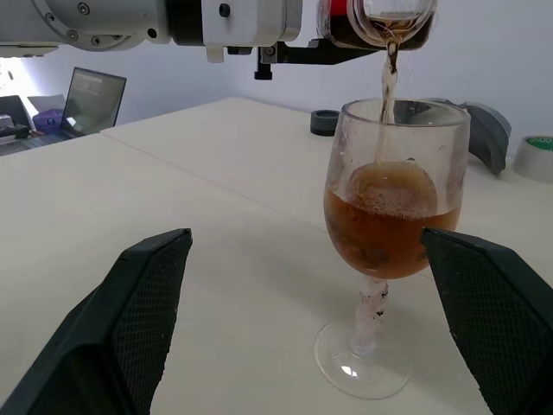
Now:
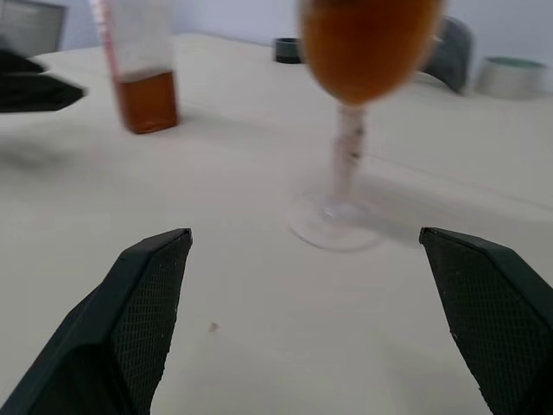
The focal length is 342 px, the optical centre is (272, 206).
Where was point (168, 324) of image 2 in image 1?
on the gripper
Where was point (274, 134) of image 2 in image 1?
[308, 231]
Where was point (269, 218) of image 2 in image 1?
[300, 343]
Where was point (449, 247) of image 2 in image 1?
on the gripper
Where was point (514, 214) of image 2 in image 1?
hidden
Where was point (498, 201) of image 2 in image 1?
hidden
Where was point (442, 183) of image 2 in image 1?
hidden
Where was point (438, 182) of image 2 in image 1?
hidden
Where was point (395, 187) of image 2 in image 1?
[424, 305]
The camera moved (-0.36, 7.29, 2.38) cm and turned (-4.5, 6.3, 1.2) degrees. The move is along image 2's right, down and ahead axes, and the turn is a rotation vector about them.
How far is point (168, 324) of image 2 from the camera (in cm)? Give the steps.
Same point in image 1: it moves with the camera, so can't triangulate
Depth by eye: about 8.2 cm
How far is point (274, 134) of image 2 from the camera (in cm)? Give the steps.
Same point in image 1: (308, 231)
Lens distortion: small
Corrected for the turn = (308, 231) rotated by (4.5, -6.3, -1.2) degrees = (270, 204)
Shift in y = 204 - 134 = 70 px
Pixels from centre = 204 - 206 = -2 px
Depth = (focal length * move down - pixels from centre * move ahead) / shift = (342 * 7.29 - (-2) * 2.38) / 70 = (2493.18 - (-4.76)) / 70 = 2497.94 / 70 = 35.7 cm
